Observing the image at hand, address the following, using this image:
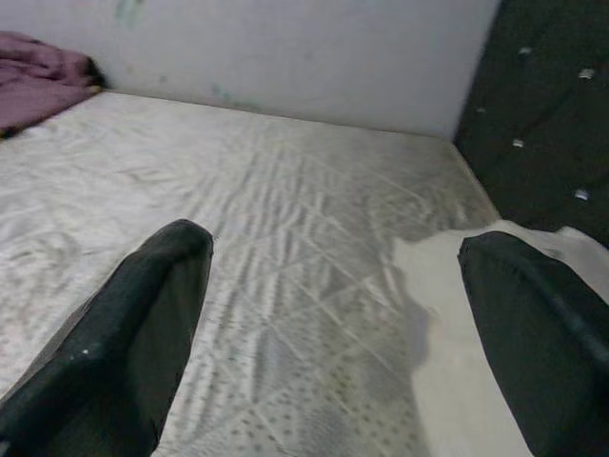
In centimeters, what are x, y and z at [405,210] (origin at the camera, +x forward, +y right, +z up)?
(93.0, 24.1, 3.3)

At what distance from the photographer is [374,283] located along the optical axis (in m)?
0.708

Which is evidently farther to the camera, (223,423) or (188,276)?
(223,423)

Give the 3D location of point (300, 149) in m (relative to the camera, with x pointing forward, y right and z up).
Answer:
(1.150, -0.014, 0.221)

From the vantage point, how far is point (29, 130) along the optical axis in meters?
1.057

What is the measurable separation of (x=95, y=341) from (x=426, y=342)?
0.499m

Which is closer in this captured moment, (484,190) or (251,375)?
(251,375)

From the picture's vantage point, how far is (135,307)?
0.209ft

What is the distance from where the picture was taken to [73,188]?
851 millimetres

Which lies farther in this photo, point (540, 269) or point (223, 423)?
point (223, 423)

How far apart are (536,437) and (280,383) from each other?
48.6 cm

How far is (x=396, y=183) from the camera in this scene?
1040 millimetres

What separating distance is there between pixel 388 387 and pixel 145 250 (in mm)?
531

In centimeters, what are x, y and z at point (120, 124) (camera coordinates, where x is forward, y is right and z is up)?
(115.5, -55.1, 30.0)

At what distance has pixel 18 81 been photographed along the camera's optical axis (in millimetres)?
1254

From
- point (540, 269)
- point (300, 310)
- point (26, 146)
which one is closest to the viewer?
point (540, 269)

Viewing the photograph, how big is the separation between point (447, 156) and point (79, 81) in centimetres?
122.0

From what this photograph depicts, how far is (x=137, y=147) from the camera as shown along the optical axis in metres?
1.043

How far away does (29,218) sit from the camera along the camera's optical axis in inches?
29.46

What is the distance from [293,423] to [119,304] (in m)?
0.477

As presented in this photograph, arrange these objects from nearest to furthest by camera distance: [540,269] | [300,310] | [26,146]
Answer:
[540,269], [300,310], [26,146]

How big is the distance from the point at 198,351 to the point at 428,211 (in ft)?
2.072

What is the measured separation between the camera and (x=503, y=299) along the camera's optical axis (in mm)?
83
